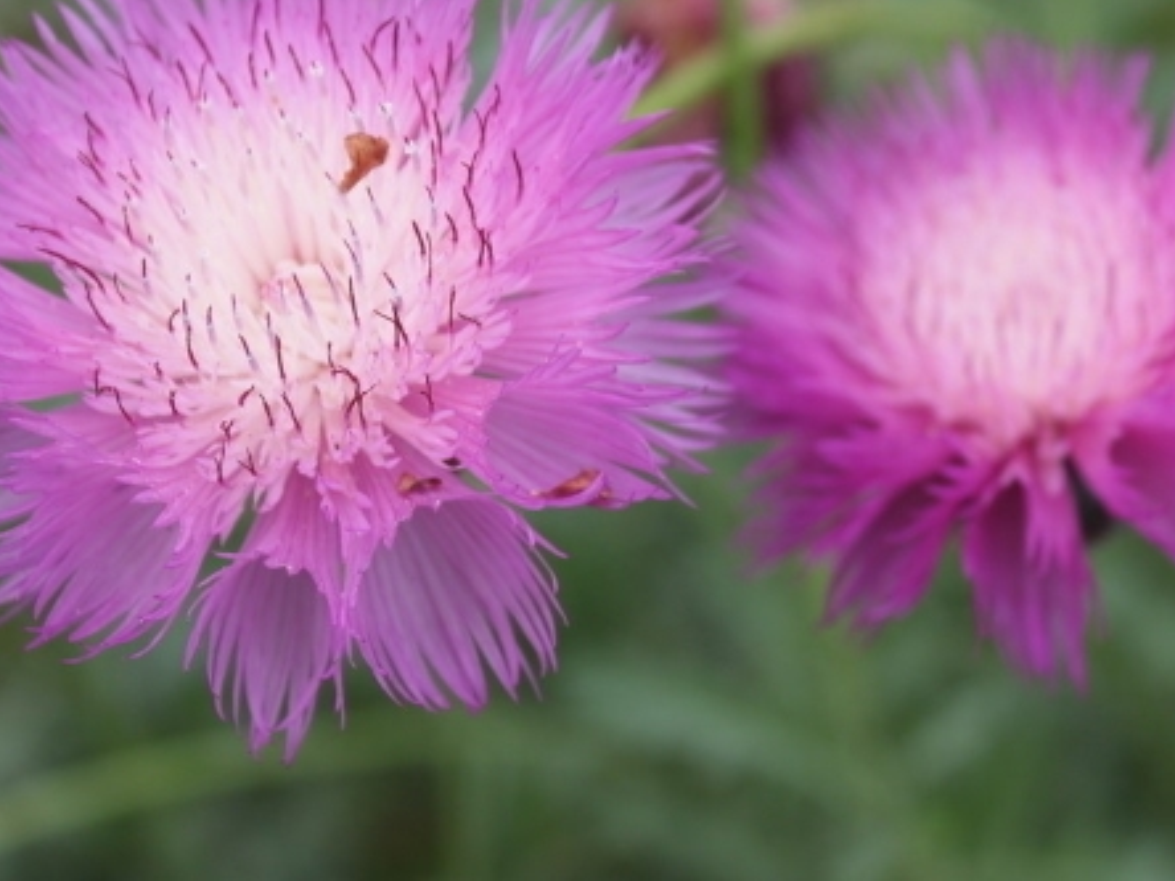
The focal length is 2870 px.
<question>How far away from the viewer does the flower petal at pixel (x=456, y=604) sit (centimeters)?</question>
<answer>17.0 cm</answer>
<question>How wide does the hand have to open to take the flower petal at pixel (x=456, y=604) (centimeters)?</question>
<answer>1.3 cm</answer>
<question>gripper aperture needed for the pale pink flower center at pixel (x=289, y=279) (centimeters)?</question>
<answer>2.6 cm</answer>
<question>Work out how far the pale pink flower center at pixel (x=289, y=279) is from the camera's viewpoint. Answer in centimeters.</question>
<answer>17.7 cm</answer>
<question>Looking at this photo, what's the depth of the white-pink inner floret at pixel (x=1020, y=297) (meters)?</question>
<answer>0.193 m</answer>
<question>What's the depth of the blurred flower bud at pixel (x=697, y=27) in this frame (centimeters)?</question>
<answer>26.3 cm</answer>
